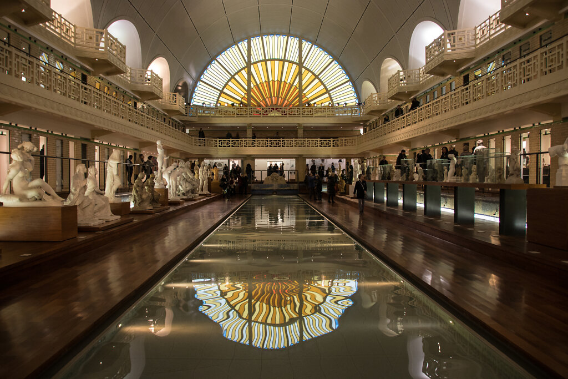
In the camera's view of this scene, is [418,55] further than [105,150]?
Yes

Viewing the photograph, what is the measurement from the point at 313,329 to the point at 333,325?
0.71ft

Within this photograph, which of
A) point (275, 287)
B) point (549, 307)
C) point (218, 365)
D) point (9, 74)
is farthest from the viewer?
point (9, 74)

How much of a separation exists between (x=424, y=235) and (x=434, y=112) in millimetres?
9568

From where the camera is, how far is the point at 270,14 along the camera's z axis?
1405 inches

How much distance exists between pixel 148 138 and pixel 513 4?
16754 mm

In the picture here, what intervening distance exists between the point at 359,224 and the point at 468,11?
13.1 m

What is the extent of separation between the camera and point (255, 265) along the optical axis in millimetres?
5648

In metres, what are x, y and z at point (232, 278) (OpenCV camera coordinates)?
(-0.69, 1.19, 4.87)

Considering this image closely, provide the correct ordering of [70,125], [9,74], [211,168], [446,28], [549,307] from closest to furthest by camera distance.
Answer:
1. [549,307]
2. [9,74]
3. [70,125]
4. [446,28]
5. [211,168]

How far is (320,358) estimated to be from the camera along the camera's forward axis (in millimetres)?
2779

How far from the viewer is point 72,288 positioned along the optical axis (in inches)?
161

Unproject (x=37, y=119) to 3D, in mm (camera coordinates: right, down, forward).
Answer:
(-8408, -2383, 12406)

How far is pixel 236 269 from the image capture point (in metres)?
5.38

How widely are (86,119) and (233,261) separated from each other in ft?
33.2

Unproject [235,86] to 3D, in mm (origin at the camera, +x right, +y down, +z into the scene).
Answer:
(-5257, -11116, 39406)

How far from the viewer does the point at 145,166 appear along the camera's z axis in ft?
52.4

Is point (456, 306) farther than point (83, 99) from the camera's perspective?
No

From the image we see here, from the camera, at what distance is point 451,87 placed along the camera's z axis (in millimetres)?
18297

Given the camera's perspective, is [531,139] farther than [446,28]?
No

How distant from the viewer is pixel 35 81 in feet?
32.8

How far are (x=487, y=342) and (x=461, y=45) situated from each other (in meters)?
15.6

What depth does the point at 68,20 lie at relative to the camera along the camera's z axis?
16.0 m
